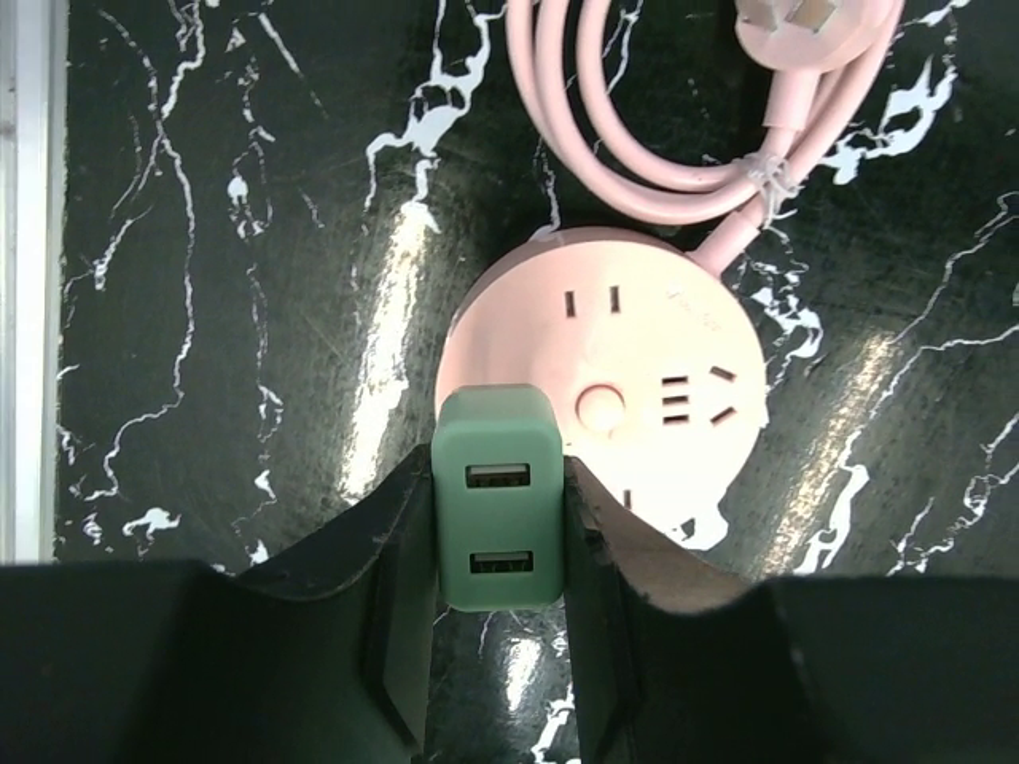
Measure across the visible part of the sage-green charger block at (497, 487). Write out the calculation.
Actual size ≈ 4.8 cm
Opposite edges: (497, 385), (497, 610)
Size in pixels = 610 − 385 = 225 px
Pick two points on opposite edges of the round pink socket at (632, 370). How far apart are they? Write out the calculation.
Actual size ≈ 9.8 cm
Opposite edges: (475, 286), (757, 437)
Size in pixels = √((757 − 475)² + (437 − 286)²) = 320 px
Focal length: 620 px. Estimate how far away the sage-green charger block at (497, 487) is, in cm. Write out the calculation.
Distance from the camera = focal length × actual size / size in pixels = 620 × 4.8 / 225 = 13.2 cm
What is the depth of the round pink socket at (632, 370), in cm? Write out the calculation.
Distance from the camera = focal length × actual size / size in pixels = 620 × 9.8 / 320 = 19.0 cm
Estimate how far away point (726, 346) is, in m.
0.182
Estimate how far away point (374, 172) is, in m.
0.191
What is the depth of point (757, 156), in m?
0.178
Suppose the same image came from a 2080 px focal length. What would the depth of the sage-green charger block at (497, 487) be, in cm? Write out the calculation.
Distance from the camera = focal length × actual size / size in pixels = 2080 × 4.8 / 225 = 44.4 cm
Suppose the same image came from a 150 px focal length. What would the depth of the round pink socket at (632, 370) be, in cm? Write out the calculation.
Distance from the camera = focal length × actual size / size in pixels = 150 × 9.8 / 320 = 4.6 cm
